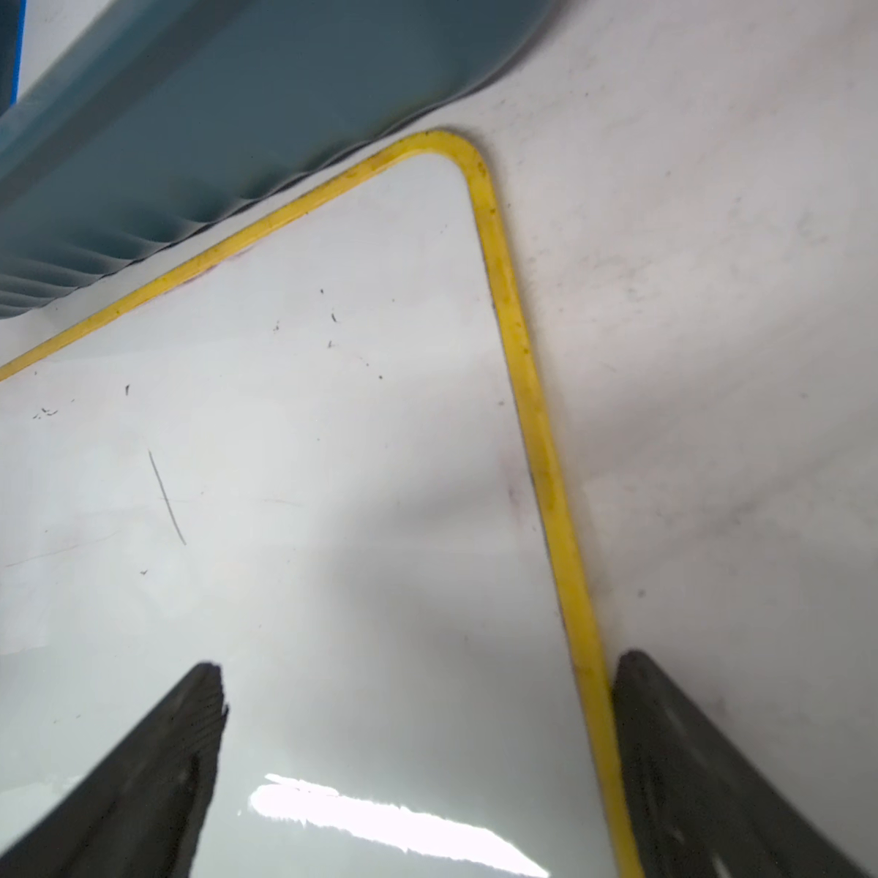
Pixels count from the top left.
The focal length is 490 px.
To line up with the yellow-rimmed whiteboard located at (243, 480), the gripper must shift left.
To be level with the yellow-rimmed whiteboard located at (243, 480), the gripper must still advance 6.7 centimetres.
